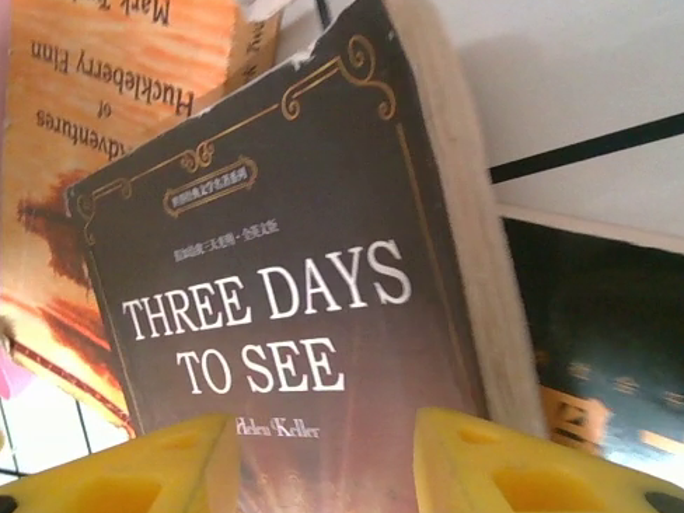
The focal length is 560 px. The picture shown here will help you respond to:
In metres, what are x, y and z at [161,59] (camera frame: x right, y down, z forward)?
(-0.054, -0.059, 0.160)

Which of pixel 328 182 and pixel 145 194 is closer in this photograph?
pixel 328 182

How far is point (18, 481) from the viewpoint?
0.067 metres

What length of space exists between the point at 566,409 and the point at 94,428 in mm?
228

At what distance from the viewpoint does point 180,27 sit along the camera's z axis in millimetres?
153

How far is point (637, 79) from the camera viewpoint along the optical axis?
111 millimetres

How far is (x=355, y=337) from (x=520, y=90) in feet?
0.217

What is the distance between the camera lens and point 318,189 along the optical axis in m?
0.121

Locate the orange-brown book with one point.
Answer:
[105, 104]

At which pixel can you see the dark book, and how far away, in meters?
(286, 313), 0.136 meters

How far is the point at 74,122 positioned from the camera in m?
0.188

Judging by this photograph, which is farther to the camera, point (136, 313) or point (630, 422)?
point (136, 313)

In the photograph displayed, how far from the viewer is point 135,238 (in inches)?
6.66

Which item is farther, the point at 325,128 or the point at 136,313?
the point at 136,313

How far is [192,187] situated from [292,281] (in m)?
0.040

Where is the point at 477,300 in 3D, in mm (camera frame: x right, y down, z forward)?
(26, 8, 108)

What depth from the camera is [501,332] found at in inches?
4.49

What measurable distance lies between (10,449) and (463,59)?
0.354 m

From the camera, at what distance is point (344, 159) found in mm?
115
